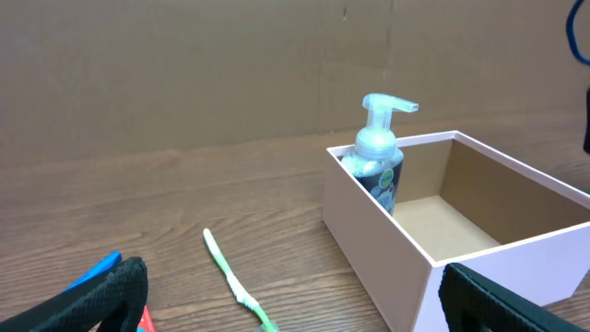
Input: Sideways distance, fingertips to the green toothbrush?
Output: 4.7 centimeters to the left
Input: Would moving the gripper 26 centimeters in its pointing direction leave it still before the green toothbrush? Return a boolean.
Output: False
